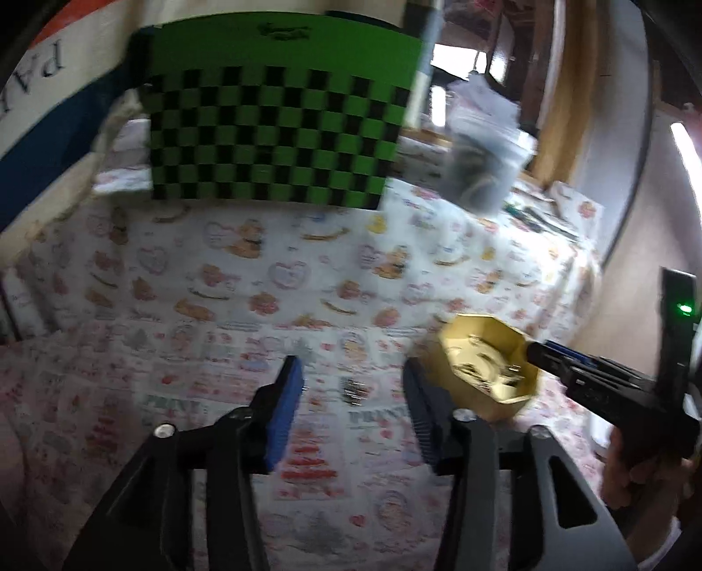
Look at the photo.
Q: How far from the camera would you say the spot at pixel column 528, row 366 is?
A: roughly 0.247 m
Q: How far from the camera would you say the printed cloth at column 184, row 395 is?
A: roughly 0.179 m
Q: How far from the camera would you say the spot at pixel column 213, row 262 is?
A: roughly 0.212 m
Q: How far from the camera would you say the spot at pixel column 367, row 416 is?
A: roughly 0.209 m
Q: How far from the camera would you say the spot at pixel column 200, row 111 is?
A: roughly 0.118 m
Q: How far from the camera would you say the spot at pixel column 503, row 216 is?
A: roughly 0.278 m
